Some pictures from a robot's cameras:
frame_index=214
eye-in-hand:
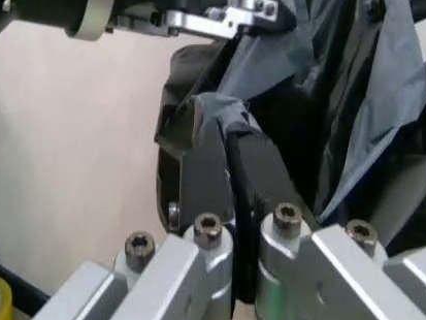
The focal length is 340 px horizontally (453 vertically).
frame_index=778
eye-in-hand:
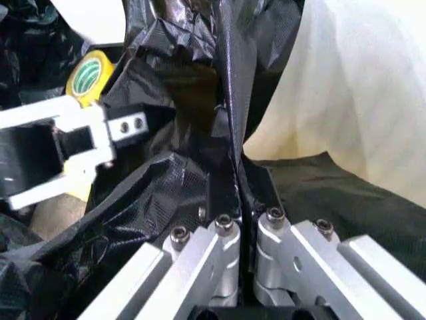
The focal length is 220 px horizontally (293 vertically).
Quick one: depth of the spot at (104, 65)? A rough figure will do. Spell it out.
five hundred eighteen millimetres

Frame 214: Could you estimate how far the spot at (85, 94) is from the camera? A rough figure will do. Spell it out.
five hundred forty-five millimetres

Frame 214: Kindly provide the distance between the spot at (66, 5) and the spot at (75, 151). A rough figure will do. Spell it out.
four hundred sixty-seven millimetres

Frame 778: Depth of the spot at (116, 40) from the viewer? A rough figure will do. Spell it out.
six hundred eleven millimetres

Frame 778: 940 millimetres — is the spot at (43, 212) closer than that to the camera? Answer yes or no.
yes

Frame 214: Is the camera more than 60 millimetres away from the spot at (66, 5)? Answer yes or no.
yes

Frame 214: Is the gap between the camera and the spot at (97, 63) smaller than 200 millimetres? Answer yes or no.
no

